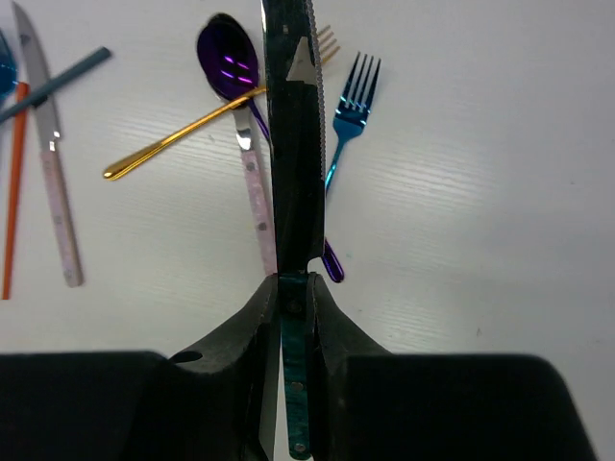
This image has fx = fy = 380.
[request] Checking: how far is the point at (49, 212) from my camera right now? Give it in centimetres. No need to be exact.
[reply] It's roughly 32 cm from the lens.
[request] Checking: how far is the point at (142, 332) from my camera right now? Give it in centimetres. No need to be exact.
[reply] It's roughly 32 cm from the lens.
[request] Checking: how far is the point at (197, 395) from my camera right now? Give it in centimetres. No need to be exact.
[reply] It's roughly 4 cm from the lens.
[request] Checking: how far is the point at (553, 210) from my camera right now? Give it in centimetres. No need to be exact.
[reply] It's roughly 27 cm from the lens.
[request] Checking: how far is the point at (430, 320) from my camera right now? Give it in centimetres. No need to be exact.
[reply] It's roughly 29 cm from the lens.
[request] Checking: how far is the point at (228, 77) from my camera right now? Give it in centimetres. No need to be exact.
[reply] It's roughly 27 cm from the lens.
